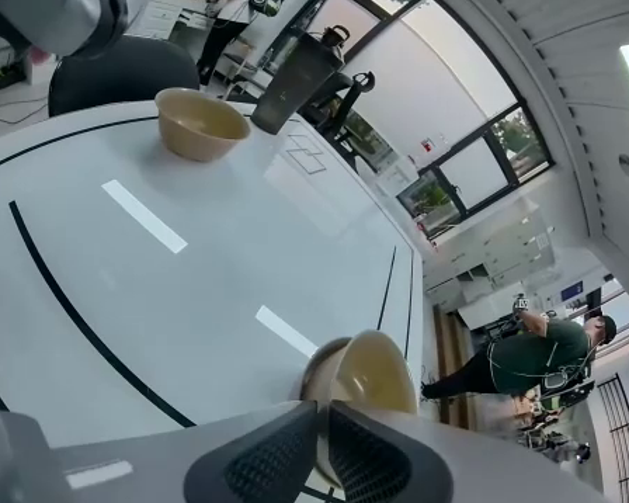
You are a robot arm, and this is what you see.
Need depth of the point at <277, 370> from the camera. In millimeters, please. Close to 166 mm.
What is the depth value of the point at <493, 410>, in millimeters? It's about 2084 mm away.
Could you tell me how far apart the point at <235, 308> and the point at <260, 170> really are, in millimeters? Around 227 mm.
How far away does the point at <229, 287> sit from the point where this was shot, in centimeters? That's 18.6 cm.
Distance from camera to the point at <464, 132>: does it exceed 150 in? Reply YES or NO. NO
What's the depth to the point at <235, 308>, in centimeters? Around 17.7 cm.
